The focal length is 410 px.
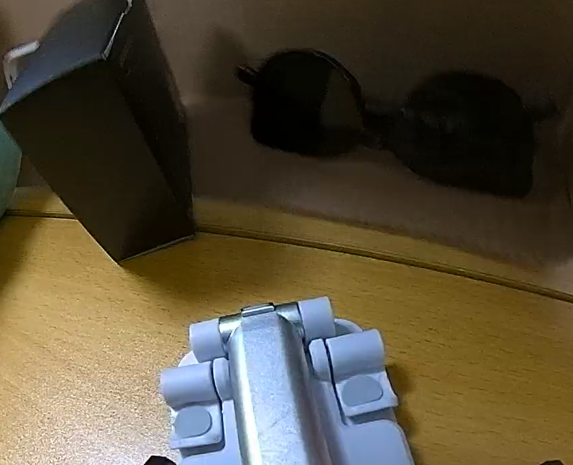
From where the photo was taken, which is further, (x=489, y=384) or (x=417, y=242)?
(x=417, y=242)

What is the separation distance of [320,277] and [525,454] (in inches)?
3.79

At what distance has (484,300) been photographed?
0.139 m

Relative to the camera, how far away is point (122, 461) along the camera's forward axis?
4.32 inches

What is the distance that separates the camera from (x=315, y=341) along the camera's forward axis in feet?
0.366

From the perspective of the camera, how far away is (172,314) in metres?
0.151

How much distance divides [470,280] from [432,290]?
17mm

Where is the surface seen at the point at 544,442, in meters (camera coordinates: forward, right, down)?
(0.095, 0.078, 0.061)

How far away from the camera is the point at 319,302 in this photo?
118 millimetres

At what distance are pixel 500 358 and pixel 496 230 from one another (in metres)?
0.059

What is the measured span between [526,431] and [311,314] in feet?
0.250

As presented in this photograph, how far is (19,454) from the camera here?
0.115 meters

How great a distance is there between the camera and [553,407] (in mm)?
103

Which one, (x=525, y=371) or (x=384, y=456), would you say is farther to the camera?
(x=525, y=371)

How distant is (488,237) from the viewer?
15.6 cm

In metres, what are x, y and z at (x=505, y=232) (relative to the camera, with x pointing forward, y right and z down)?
(0.156, 0.090, -0.004)

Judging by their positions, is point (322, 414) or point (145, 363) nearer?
point (322, 414)

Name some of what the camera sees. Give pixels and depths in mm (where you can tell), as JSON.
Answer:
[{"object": "wooden table", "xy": [518, 379], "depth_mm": 113}, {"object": "black carton", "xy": [109, 124]}]
